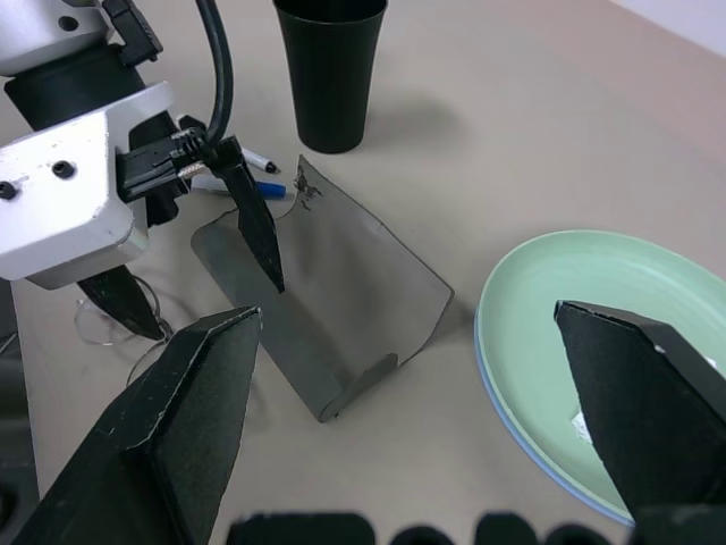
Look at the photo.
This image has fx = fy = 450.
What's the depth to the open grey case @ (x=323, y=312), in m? About 0.286 meters.
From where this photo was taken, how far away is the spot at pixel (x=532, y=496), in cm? About 22.6 centimeters.
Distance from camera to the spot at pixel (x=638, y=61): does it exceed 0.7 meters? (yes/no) No.
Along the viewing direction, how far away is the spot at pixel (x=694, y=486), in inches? About 2.5 inches.
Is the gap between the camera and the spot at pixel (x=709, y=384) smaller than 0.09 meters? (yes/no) Yes.
